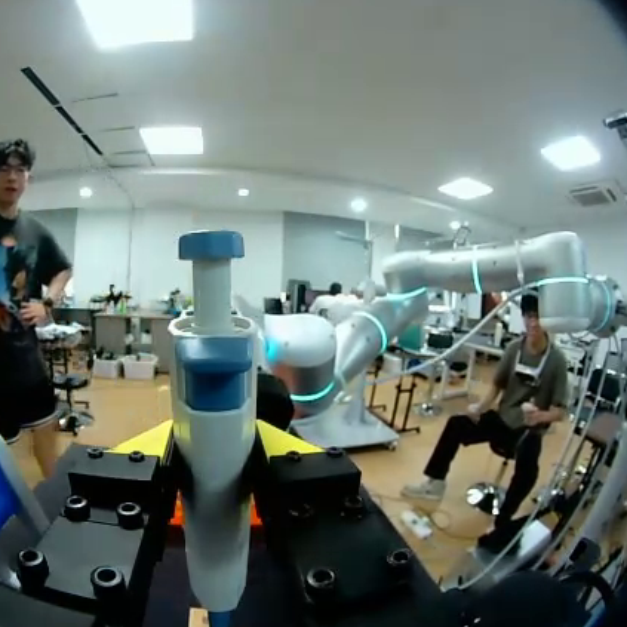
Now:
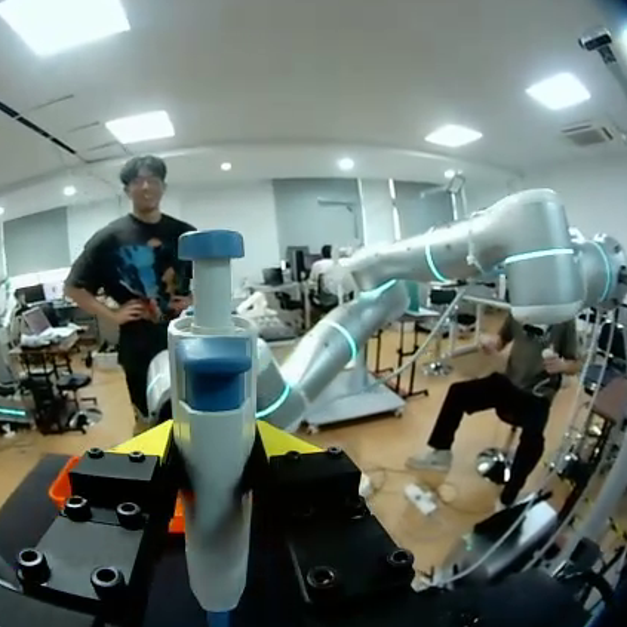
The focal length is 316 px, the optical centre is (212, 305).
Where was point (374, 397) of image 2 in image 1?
[369, 430]
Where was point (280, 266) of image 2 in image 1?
[281, 297]
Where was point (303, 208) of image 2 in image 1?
[309, 244]
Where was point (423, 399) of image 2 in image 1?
[414, 436]
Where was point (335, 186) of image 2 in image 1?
[343, 226]
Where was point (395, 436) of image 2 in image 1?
[389, 466]
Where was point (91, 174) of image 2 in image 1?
[111, 179]
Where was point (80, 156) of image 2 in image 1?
[106, 158]
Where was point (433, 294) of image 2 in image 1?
[431, 338]
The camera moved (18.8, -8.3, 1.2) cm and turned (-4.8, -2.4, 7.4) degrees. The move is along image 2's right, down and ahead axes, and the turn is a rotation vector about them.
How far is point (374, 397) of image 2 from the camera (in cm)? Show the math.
Match in image 1: (369, 430)
Lens distortion: too large to triangulate
Estimated depth ~ 214.1 cm
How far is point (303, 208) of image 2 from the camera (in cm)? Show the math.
Match in image 1: (309, 244)
Lens distortion: too large to triangulate
Estimated depth ~ 522.1 cm
